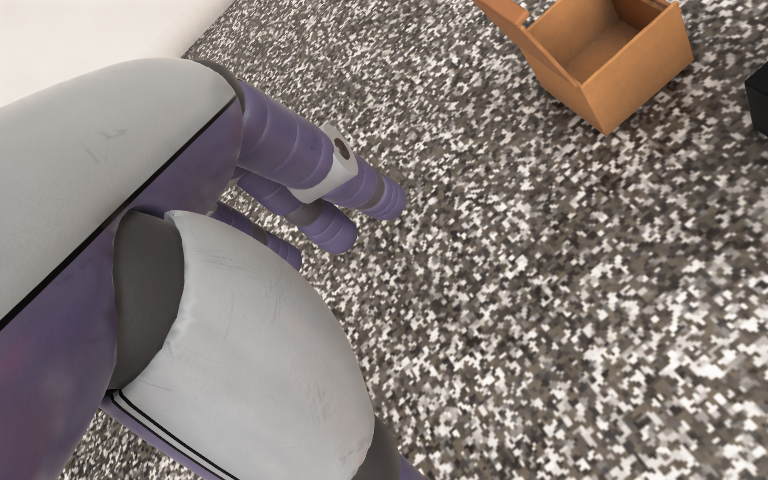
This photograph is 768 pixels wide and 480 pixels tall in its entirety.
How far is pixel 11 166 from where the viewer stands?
0.07 meters

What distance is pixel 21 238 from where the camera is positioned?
0.210 ft

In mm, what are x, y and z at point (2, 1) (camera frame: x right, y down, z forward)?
(-479, -299, 777)

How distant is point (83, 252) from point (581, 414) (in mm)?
361

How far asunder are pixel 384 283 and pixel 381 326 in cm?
3.7

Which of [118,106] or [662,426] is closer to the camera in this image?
[118,106]

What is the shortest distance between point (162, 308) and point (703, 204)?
1.283 ft

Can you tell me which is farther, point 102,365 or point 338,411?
point 338,411

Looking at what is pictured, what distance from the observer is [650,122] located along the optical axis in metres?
0.44

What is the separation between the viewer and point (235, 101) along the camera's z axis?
123 millimetres

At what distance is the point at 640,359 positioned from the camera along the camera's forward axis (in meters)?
0.37

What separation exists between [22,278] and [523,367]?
0.38 m

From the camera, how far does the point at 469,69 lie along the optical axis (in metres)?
0.56

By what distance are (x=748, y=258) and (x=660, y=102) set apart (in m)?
0.13

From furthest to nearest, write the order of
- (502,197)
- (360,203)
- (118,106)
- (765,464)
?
1. (502,197)
2. (765,464)
3. (360,203)
4. (118,106)

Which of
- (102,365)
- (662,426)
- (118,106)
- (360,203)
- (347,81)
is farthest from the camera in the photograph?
(347,81)

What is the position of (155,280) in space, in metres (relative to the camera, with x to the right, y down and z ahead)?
(-0.029, 0.005, 0.078)

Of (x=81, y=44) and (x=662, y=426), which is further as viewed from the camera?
(x=81, y=44)

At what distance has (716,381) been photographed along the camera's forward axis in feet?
1.14

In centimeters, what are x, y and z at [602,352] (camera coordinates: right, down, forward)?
(13.7, 7.0, 38.8)

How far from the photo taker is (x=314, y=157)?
16.3cm

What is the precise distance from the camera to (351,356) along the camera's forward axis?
10.0 centimetres

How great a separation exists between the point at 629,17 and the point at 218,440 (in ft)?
1.58
